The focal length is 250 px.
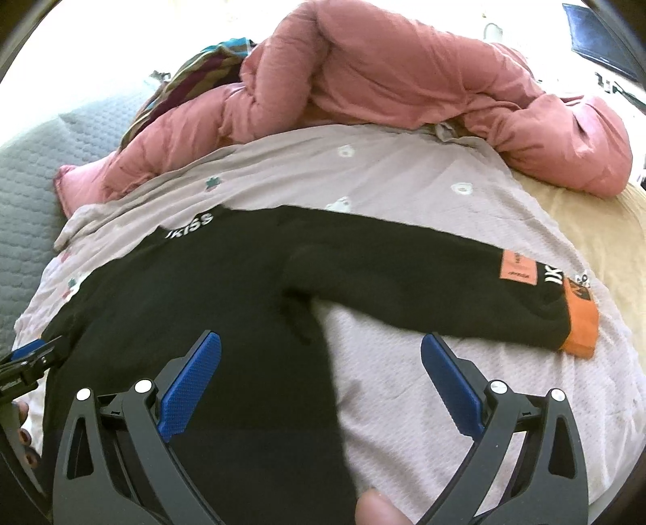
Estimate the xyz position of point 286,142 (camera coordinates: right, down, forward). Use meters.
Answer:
(-0.078, -0.275, 0.503)

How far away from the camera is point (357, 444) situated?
0.124 meters

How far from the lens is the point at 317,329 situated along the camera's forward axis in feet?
0.651

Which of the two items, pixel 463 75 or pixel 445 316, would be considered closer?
pixel 445 316

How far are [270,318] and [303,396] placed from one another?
0.286 ft

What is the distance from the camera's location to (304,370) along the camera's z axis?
167 mm

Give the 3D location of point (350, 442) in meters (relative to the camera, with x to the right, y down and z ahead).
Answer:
(0.018, 0.112, 0.126)

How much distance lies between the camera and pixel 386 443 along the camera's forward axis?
118 millimetres

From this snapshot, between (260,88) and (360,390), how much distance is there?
585 millimetres

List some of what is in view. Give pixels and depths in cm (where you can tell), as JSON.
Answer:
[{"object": "pink duvet", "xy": [403, 81], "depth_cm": 35.6}, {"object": "orange cuff", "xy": [582, 323]}]

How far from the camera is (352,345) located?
0.171 m

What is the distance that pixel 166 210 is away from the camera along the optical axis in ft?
1.406

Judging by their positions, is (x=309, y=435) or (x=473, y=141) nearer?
(x=309, y=435)

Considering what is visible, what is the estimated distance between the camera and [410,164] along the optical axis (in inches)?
14.79

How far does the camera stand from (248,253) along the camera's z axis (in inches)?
11.45

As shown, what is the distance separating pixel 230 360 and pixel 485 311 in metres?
0.216

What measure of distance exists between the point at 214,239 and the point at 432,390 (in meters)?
0.321

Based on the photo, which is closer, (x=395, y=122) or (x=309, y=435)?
(x=309, y=435)
